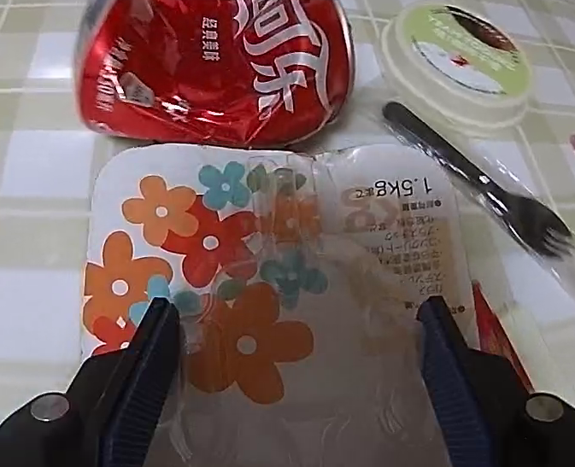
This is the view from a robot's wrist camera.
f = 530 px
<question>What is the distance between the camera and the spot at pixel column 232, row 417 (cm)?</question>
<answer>12.1 cm.</answer>
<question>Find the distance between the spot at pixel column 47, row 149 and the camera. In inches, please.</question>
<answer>7.5 in.</answer>
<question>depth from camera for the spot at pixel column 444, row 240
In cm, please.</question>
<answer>14.9 cm.</answer>
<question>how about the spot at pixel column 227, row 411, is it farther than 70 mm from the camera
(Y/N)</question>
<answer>Y.</answer>
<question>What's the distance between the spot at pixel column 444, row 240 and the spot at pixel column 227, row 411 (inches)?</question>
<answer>3.1 in.</answer>
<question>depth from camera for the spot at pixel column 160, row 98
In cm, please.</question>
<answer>16.1 cm.</answer>
